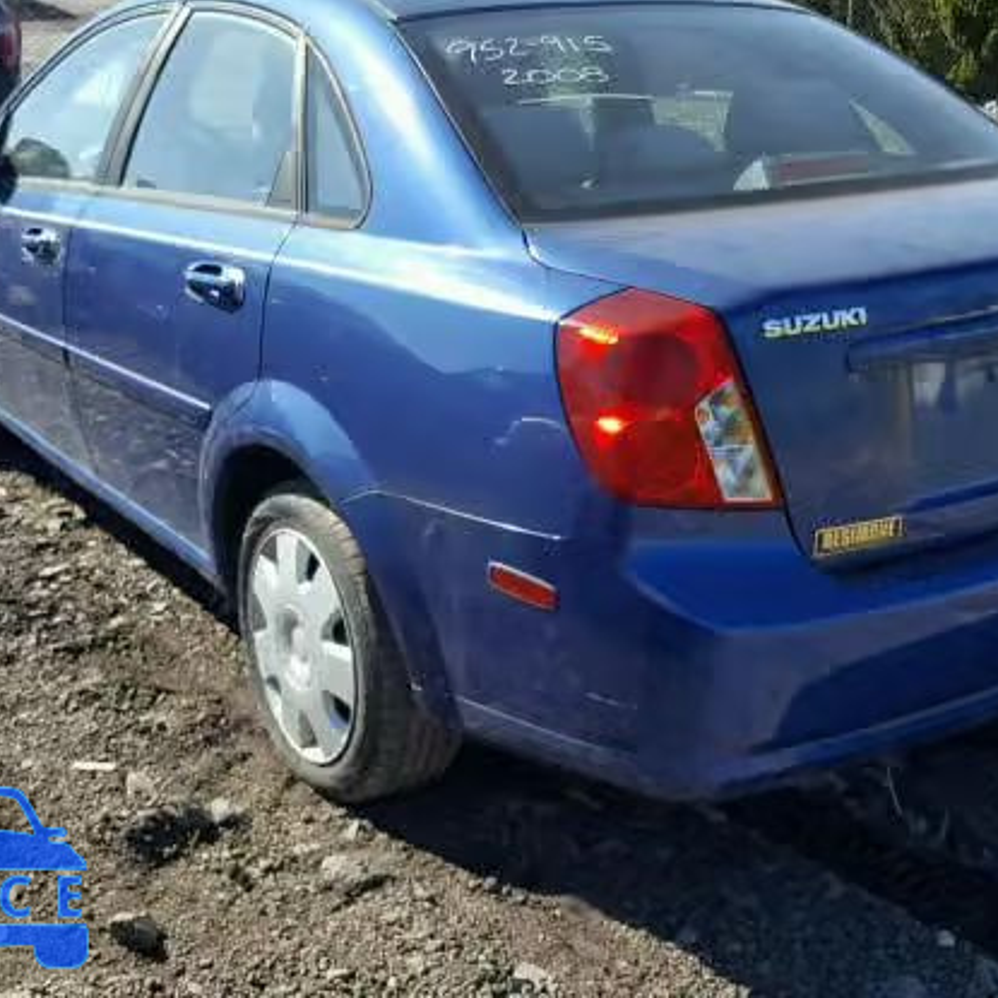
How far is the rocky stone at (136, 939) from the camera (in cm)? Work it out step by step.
Edge pixels: (107, 923), (167, 953)
Real span ≈ 12.2 cm
Apparent span = √((167 - 107)² + (953 - 923)²) = 67 px
Focal length ≈ 1680 px
Depth = focal length · real span / apparent span = 1680 · 12.2 / 67 = 305.9 cm
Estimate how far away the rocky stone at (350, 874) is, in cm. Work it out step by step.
Edge pixels: (321, 861), (385, 883)
Real span ≈ 13.2 cm
Apparent span = √((385 - 321)² + (883 - 861)²) = 68 px
Depth = focal length · real span / apparent span = 1680 · 13.2 / 68 = 326.1 cm
